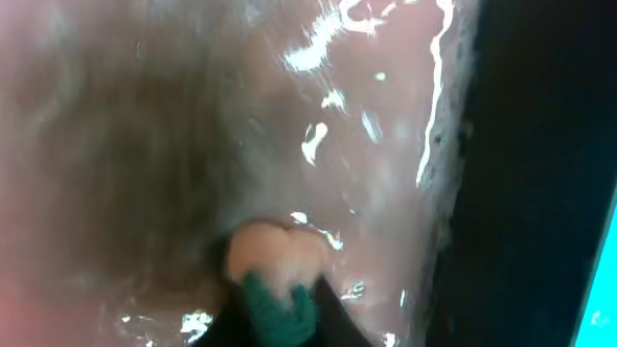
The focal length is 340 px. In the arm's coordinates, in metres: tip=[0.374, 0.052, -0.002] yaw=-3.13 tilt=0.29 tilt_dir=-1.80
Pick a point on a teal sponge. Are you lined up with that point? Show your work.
Teal sponge: pixel (274, 304)
Going straight down, the gripper lands at: (279, 280)
Offset right in the image ≈ -0.003 m
Offset up in the image ≈ 0.008 m, ignoring height (the point only appears below the landing spot because of the viewpoint)
Image right, in the arm's axes = (cos(yaw), sin(yaw)) = (cos(-3.13), sin(-3.13)) = (-1.000, -0.012)
Image up, in the arm's axes = (-sin(yaw), cos(yaw)) = (0.012, -1.000)
Move = offset right × image right + offset up × image up = -0.003 × (-1.000, -0.012) + 0.008 × (0.012, -1.000) = (0.003, -0.008) m
Target = tip + move = (0.374, 0.052) + (0.003, -0.008) = (0.377, 0.044) m
Length of the move = √(0.003² + (-0.008)²) = 0.009 m
Lined up (within 0.02 m)? 0.009 < 0.02, so yes
